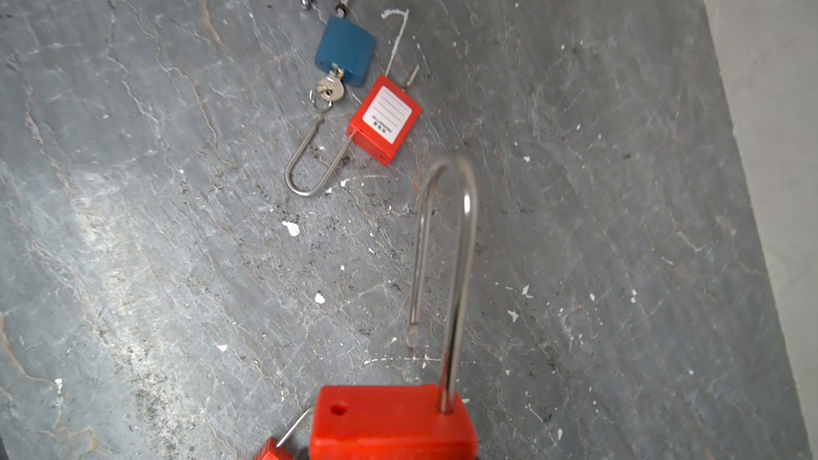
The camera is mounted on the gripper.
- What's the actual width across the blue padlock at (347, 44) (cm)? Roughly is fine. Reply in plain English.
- The true width of the blue padlock at (347, 44) is 4 centimeters.
